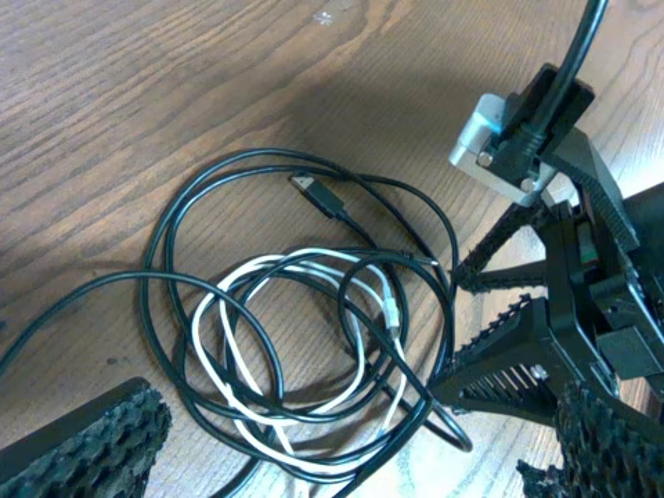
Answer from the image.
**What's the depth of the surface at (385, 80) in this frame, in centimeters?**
Around 38.5 centimeters

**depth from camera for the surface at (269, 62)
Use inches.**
Around 13.7 inches

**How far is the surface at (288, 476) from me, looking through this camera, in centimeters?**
Around 24.8 centimeters

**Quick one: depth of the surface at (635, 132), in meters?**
Around 0.498 meters

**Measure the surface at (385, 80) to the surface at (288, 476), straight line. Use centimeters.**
Around 31.1 centimeters

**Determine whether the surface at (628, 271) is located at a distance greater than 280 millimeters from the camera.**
No

